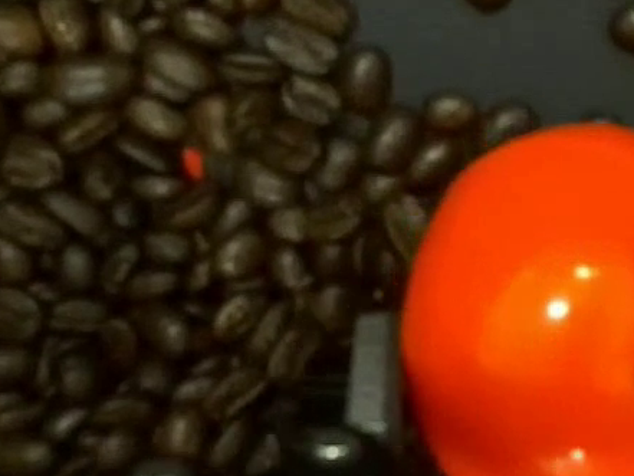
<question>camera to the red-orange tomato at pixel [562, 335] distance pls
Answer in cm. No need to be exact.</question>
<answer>About 13 centimeters</answer>
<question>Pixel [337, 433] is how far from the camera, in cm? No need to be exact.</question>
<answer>About 12 centimeters</answer>
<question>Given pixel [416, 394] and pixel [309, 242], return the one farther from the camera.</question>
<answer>Pixel [309, 242]</answer>
